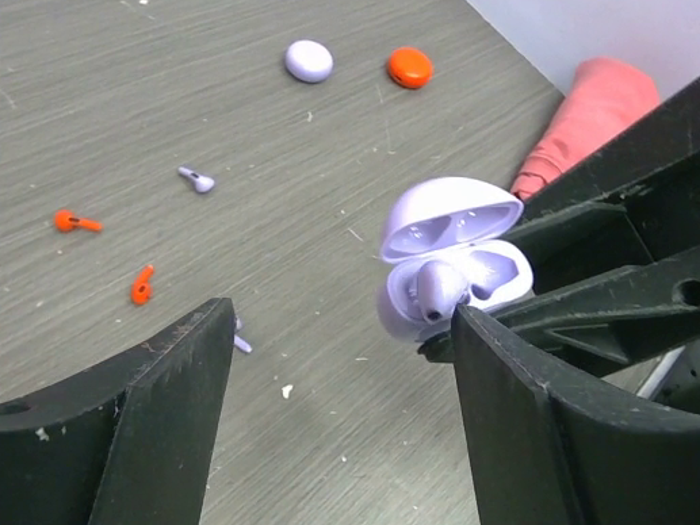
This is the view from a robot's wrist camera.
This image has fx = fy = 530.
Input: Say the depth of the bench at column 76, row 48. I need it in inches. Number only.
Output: 18.9
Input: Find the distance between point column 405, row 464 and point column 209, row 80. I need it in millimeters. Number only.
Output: 388
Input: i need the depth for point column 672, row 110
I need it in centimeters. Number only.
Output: 17.1
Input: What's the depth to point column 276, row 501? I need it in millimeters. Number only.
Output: 354
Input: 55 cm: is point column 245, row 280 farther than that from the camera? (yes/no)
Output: no
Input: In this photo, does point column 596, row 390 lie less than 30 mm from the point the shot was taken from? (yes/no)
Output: no
